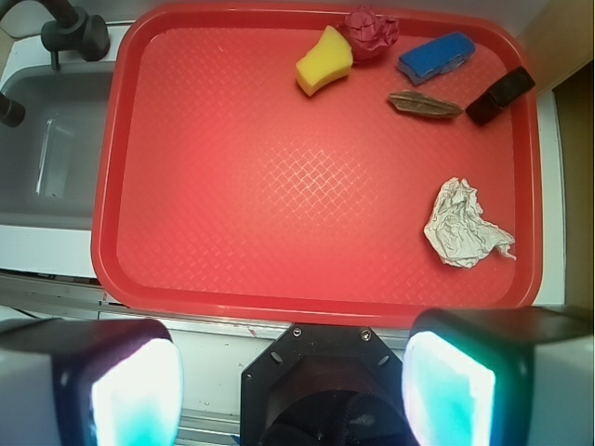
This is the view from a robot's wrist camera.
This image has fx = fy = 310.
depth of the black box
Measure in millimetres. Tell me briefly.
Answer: It's roughly 241 mm from the lens.
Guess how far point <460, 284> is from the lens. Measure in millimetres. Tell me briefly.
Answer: 267 mm from the camera.
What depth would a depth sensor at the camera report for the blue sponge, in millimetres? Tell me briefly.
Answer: It's about 275 mm away.
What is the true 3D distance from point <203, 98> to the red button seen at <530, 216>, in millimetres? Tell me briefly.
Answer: I'd need a view that shows the red button, and this one doesn't.
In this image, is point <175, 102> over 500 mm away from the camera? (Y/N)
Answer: N.
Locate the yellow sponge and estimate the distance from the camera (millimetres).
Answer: <324, 62>, 269 mm
